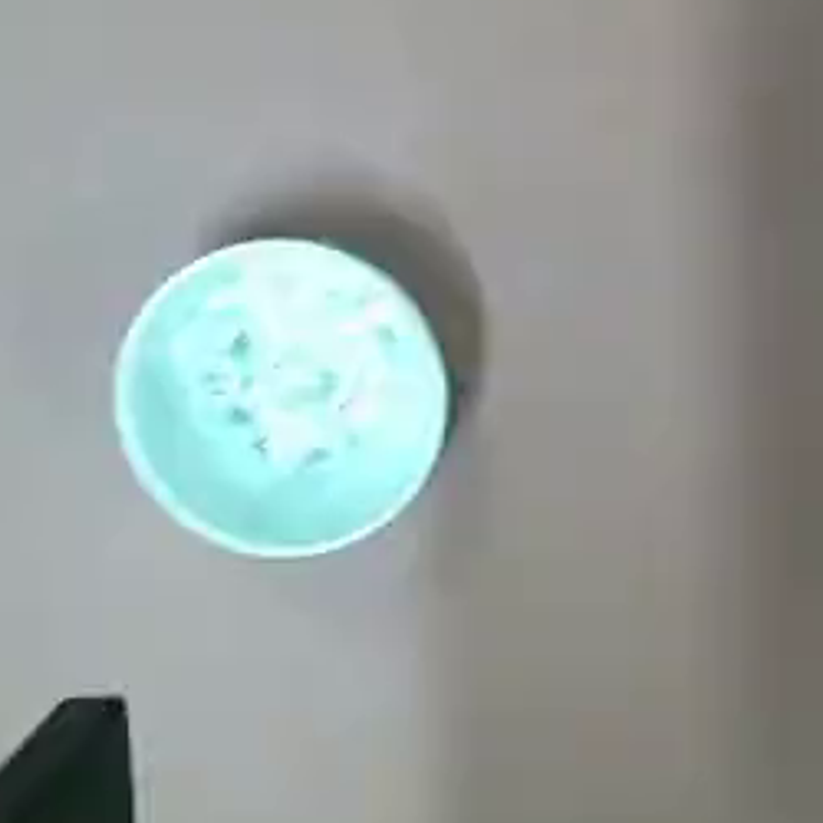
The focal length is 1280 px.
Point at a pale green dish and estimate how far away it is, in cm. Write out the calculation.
Pixel: (281, 373)
Edges: (116, 399), (449, 399)
Apparent span = 449 - 116 = 333 px
Physical span: about 14.1 cm
Distance from the camera = focal length * physical span / apparent span = 1280 * 14.1 / 333 = 54.2 cm
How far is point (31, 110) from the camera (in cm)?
55.8
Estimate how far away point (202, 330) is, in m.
0.558
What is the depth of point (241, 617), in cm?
60.0
